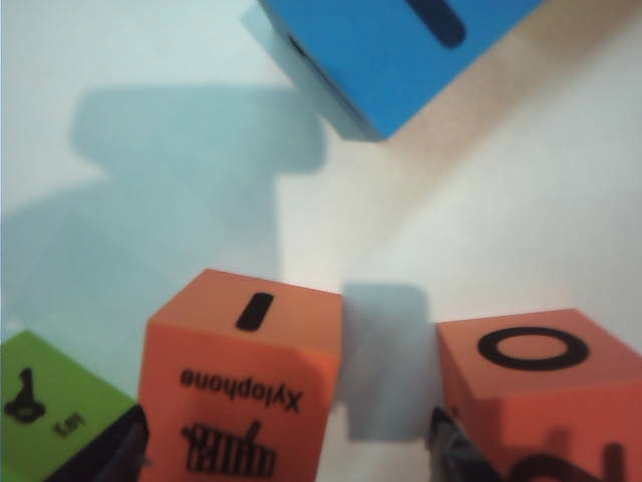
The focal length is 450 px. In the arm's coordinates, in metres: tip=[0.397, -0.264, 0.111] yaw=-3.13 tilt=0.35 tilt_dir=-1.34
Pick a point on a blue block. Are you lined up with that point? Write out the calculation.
Blue block: pixel (386, 54)
Where the gripper would land: (301, 373)
Error right in the picture ≈ 0.019 m
Error up in the picture ≈ 0.078 m
Picture right, in the arm's axes = (cos(yaw), sin(yaw)) = (cos(-3.13), sin(-3.13)) = (-1.000, -0.012)
Picture up, in the arm's axes = (-sin(yaw), cos(yaw)) = (0.012, -1.000)
Move = error right × picture right + error up × picture up = 0.019 × (-1.000, -0.012) + 0.078 × (0.012, -1.000) = (-0.018, -0.078) m
New position = tip + move = (0.397, -0.264) + (-0.018, -0.078) = (0.379, -0.342) m
Distance to move = √((-0.018)² + (-0.078)²) = 0.080 m
Lined up (within 0.02 m)? 0.080 ≥ 0.02, so no
